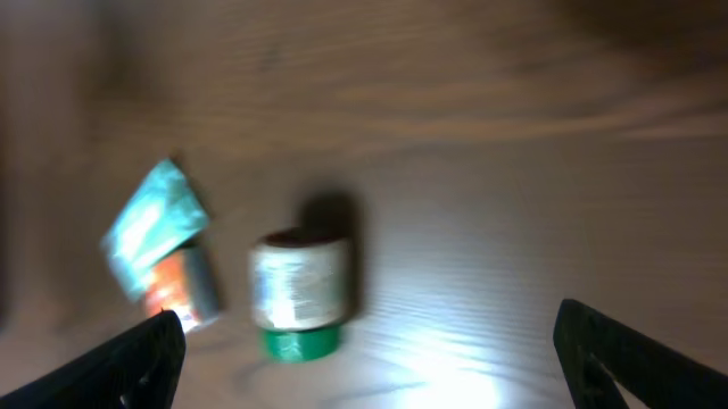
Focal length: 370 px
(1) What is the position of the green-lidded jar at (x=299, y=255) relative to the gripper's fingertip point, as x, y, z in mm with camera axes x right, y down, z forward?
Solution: (-43, 3, 170)
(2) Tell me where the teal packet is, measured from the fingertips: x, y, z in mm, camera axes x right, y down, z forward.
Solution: (-185, -21, 250)
